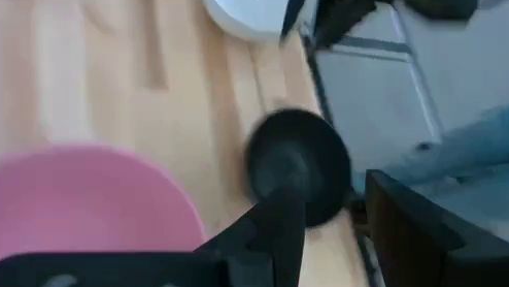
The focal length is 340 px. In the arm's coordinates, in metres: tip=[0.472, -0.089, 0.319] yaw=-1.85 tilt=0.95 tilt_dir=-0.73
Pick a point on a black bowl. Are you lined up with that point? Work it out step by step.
Black bowl: at (296, 154)
Where the gripper would land if lowered vertically: (161, 263)
Error right in the picture ≈ 0.146 m
Error up in the picture ≈ 0.144 m
Picture right, in the arm's axes = (cos(yaw), sin(yaw)) = (cos(-1.85), sin(-1.85)) = (-0.276, -0.961)
Picture up, in the arm's axes = (-sin(yaw), cos(yaw)) = (0.961, -0.276)
Move = error right * picture right + error up * picture up = 0.146 * (-0.276, -0.961) + 0.144 * (0.961, -0.276) = (0.098, -0.180) m
Goal = tip + move = (0.472, -0.089) + (0.098, -0.180) = (0.570, -0.269) m
Length of the move = sqrt(0.098^2 + (-0.180)^2) = 0.205 m
Lined up (within 0.02 m)? 0.205 >= 0.02, so no
